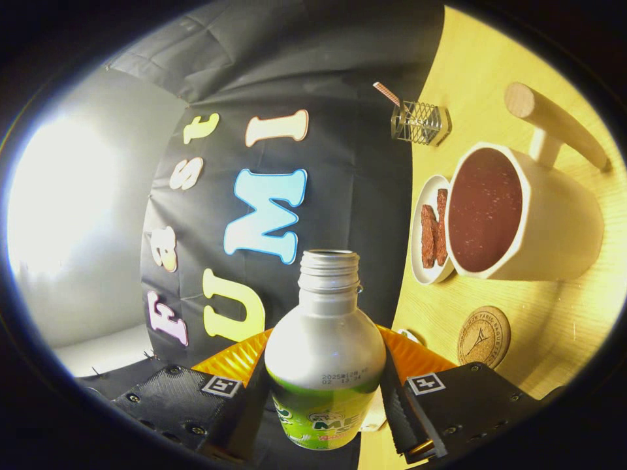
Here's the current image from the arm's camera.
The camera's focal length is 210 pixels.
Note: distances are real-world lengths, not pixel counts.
Checking: how far is the spot at pixel (394,241) from the spot at pixel (195,138)? No need to be exact. 42 in
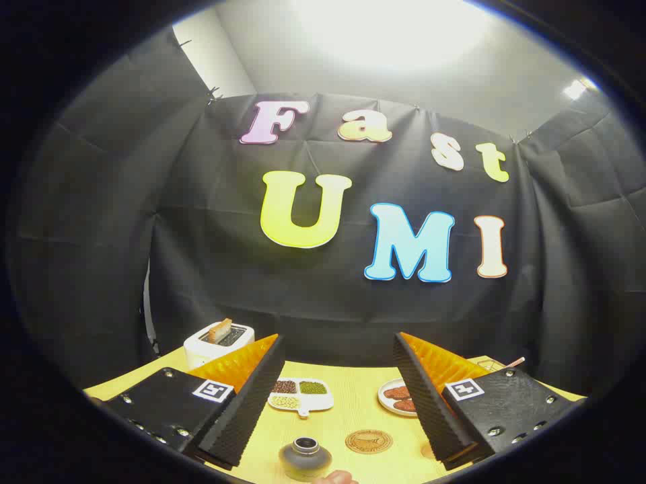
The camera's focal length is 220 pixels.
Checking: how far is the spot at pixel (291,122) from the spot at pixel (477,208)? No need to be exact. 35 in
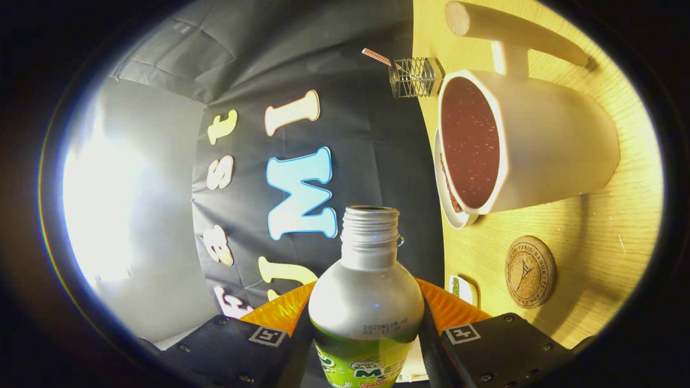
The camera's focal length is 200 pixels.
Checking: how far is the spot at pixel (380,130) from the spot at pixel (500,276)? No need to be exact. 24 in
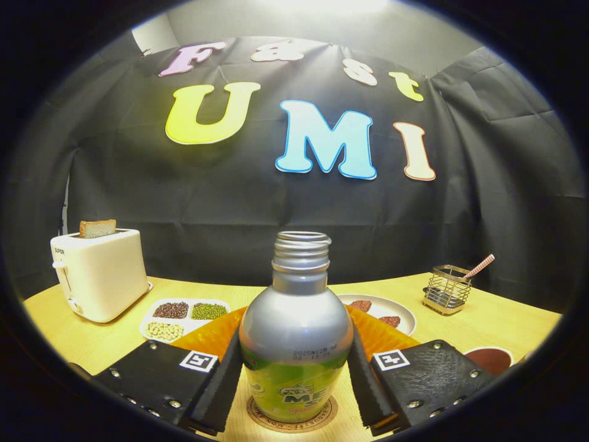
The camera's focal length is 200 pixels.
Checking: how far is the spot at pixel (359,143) from the spot at pixel (151,228)? No need to be exact. 28 in
